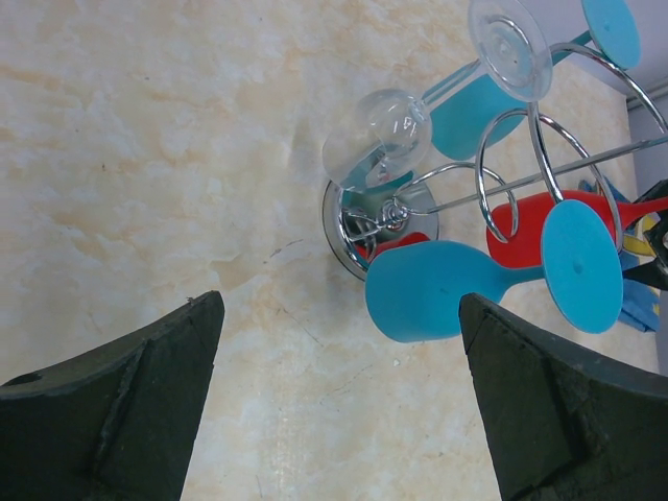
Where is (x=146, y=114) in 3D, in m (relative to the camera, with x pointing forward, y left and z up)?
(0.350, 0.167, 0.119)

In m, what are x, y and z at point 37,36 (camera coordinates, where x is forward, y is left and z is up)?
(0.318, 0.238, 0.170)

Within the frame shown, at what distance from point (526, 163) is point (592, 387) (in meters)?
0.62

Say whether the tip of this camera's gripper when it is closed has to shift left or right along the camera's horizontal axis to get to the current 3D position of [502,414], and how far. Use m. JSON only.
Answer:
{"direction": "right", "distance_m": 0.044}

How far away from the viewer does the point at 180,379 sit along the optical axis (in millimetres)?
113

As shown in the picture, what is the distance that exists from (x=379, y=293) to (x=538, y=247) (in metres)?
0.14

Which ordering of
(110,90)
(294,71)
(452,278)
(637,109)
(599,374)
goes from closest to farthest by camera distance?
(599,374) < (452,278) < (110,90) < (294,71) < (637,109)

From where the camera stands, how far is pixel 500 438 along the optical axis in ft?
0.37

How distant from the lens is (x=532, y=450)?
0.307 ft

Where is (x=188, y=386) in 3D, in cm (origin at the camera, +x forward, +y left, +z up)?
(11.9, 4.4, -4.0)

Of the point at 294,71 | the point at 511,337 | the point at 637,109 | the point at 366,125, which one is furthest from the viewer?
the point at 637,109

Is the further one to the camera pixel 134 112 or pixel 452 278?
pixel 134 112

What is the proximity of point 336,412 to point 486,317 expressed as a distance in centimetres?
30.8

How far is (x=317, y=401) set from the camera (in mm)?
387

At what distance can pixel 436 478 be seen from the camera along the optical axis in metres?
0.44

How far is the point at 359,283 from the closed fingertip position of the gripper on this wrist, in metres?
0.28

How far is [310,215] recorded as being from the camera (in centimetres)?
41.6

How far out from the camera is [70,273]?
30.4 centimetres

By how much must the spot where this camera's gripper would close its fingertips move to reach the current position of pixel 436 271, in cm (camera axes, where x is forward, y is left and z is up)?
(13.6, -6.7, 0.5)

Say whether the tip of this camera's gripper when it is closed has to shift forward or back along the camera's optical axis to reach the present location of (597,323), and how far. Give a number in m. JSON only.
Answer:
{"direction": "forward", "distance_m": 0.064}

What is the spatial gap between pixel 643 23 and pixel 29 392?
0.93m

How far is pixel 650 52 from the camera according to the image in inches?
29.24

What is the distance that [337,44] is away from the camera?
471 mm

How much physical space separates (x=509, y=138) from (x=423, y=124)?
1.219 ft

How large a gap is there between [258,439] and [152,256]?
182 mm

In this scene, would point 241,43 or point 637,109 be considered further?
point 637,109

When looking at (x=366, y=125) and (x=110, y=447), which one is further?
(x=366, y=125)
